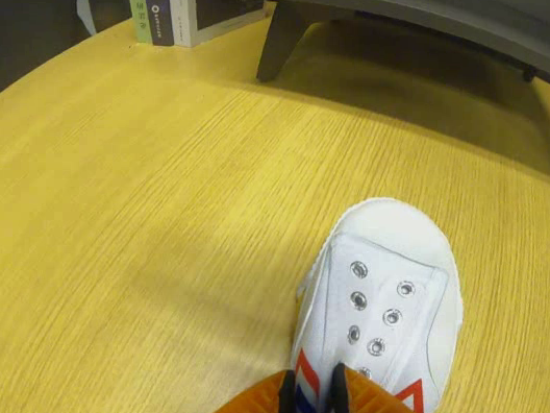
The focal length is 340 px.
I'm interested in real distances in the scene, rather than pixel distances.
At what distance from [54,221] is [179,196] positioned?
9.3 cm

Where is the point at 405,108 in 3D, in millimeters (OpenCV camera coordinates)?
(103, -94, 255)

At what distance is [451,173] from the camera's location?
21.0 cm

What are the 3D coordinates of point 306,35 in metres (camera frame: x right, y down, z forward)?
(0.029, -0.226, 0.347)

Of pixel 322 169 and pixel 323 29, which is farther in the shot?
pixel 323 29

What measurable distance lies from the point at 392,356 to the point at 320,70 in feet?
0.892

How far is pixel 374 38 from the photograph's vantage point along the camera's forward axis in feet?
1.171

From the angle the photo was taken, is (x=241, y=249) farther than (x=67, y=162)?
No

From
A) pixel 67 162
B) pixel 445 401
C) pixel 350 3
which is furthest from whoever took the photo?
pixel 67 162

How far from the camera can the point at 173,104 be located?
25.8 cm

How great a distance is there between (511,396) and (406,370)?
0.076 m

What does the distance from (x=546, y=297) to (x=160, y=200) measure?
244mm

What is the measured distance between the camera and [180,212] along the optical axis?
193 mm

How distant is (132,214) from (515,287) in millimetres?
232

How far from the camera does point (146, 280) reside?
16.8cm

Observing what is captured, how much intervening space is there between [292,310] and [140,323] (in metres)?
0.078

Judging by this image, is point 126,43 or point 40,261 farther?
point 126,43

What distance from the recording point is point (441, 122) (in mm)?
246

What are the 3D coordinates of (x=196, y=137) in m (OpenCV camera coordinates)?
(-0.056, -0.056, 0.231)

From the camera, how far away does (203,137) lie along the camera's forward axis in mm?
231

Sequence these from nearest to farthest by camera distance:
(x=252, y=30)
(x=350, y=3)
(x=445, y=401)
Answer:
(x=445, y=401), (x=350, y=3), (x=252, y=30)

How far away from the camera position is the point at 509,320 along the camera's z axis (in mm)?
144

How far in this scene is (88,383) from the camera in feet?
0.441
